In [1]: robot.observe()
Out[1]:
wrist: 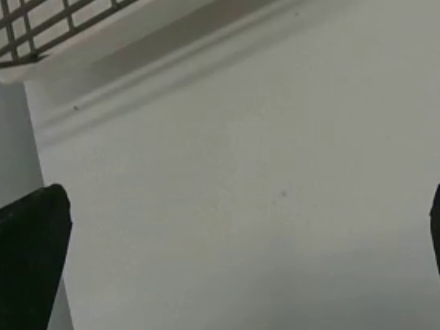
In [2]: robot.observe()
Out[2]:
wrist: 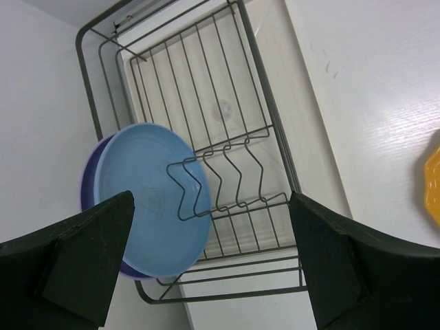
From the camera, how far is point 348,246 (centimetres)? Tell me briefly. 8.0 centimeters, roughly.
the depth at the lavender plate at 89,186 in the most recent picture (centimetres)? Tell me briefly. Its depth is about 28.4 centimeters.
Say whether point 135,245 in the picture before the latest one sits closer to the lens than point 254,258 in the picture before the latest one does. nope
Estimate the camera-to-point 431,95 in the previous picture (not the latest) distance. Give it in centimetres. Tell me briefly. Depth: 25.2 centimeters.
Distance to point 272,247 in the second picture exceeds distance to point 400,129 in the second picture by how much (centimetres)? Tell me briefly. Looks like 5.5 centimeters.
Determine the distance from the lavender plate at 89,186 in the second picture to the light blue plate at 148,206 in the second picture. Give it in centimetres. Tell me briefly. Roughly 8.3 centimeters.
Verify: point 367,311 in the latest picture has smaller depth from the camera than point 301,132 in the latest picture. yep
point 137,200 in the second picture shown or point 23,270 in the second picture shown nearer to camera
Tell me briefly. Closer: point 23,270 in the second picture shown
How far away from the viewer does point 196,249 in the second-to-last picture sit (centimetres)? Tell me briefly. Depth: 33.3 centimeters.
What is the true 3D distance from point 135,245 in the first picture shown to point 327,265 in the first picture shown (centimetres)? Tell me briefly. The distance is about 11.9 centimeters.
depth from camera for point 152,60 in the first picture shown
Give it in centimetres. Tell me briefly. About 34.1 centimeters from the camera.
